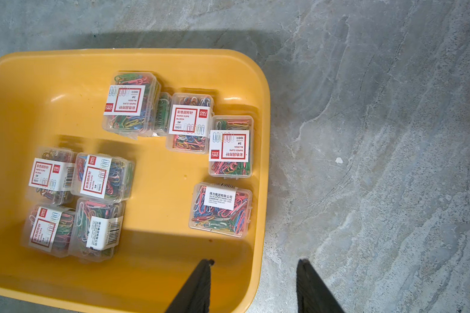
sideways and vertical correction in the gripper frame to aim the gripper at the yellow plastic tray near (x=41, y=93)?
In the tool frame, pointing the fingers straight at the yellow plastic tray near (x=41, y=93) calls for a shift of 12.3in to the left and 1.3in up.
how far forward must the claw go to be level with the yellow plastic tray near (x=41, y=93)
9.6in in the pointing direction.
